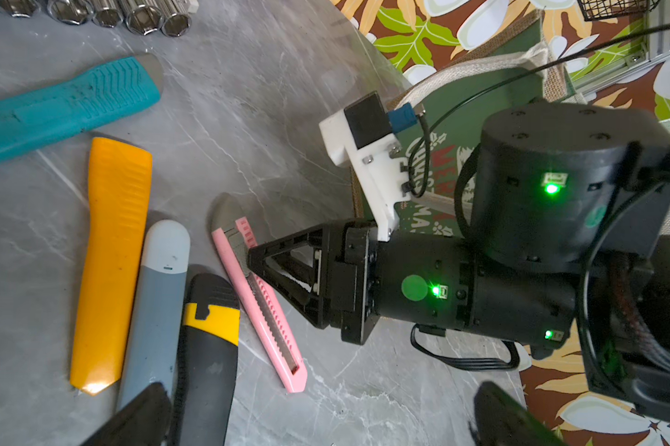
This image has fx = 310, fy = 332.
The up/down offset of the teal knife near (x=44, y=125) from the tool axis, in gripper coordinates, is 0.06 m up.
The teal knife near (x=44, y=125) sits 0.20 m from the gripper's fingertips.
